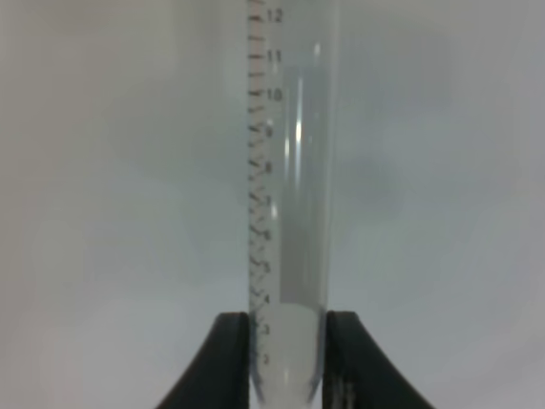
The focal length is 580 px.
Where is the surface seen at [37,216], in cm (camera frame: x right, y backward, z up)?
(-8.7, -21.7, -0.4)

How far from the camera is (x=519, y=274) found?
8.77 inches

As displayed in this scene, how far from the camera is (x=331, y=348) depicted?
3.98 inches

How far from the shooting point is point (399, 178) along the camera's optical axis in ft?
0.728

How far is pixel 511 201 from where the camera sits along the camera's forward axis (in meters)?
0.223

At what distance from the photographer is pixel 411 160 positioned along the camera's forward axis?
22.2cm

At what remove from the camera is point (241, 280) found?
0.718ft

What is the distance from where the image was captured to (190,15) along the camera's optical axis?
0.722 feet

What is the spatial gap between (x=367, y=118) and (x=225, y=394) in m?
0.155

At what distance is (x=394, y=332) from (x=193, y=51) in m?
0.130

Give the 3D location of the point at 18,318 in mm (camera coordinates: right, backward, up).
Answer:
(-94, -216, -42)

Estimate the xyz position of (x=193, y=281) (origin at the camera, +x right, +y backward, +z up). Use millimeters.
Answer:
(-30, -218, -29)

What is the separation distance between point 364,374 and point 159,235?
140mm

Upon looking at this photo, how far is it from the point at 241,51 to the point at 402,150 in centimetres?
7.2

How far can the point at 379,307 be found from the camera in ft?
0.723

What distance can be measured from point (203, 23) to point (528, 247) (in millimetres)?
149

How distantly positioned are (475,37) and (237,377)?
0.181 m

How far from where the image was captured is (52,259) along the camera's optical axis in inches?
8.52
